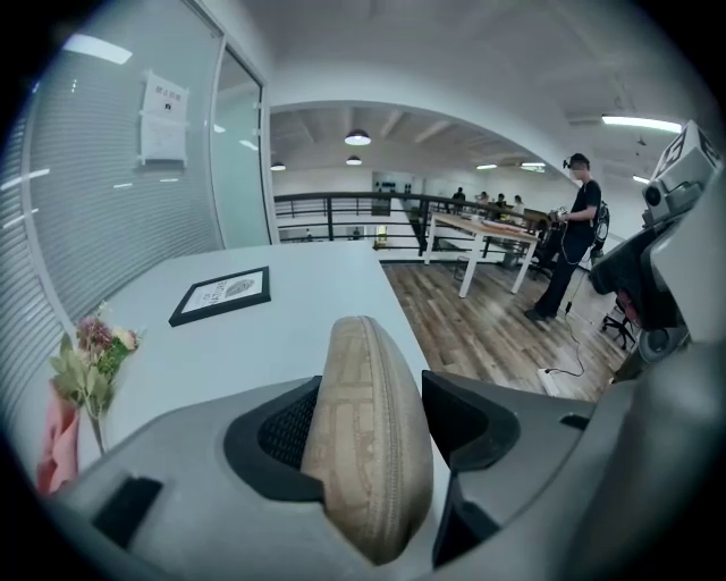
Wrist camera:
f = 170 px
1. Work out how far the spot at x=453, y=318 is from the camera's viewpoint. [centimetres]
141.3 centimetres
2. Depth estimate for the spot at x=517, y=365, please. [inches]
37.2 inches
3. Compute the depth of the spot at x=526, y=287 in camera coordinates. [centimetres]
194.7 centimetres
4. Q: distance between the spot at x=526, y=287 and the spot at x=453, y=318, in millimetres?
1645 millimetres
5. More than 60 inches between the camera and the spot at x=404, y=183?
Yes
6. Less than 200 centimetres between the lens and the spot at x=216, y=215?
Yes
